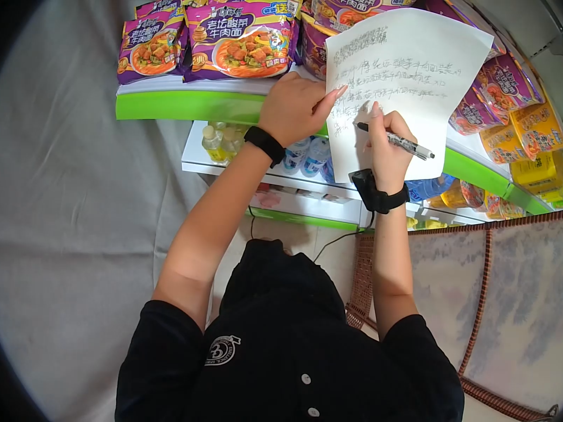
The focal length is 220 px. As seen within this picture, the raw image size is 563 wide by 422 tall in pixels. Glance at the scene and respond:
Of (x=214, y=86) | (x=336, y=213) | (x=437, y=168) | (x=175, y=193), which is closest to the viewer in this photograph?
(x=214, y=86)

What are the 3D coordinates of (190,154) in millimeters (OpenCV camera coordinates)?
(-327, -200, 706)

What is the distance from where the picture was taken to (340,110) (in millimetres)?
280

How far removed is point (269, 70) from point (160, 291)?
319 millimetres

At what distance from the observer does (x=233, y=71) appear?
24.9 centimetres

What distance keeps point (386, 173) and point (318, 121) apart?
11.3 cm

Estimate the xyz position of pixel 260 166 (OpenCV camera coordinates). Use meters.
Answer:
(-0.027, -0.056, 0.272)

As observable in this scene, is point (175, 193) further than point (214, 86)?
Yes

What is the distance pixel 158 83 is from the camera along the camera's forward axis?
0.878 feet

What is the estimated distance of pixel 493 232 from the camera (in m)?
0.376

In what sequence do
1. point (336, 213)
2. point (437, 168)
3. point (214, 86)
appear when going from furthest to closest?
point (336, 213)
point (437, 168)
point (214, 86)

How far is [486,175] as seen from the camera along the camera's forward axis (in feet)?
1.116

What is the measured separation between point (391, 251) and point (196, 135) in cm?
72.8

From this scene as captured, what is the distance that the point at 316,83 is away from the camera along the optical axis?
0.754 ft

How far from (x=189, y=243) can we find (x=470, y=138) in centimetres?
54.6

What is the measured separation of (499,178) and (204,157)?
0.927 meters

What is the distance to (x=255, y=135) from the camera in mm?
275

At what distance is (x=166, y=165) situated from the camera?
601 millimetres

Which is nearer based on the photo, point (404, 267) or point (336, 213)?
point (404, 267)

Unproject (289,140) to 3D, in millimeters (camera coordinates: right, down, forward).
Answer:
(10, -91, 270)

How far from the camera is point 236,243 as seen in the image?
4.422 ft

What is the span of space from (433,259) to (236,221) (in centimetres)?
72.7
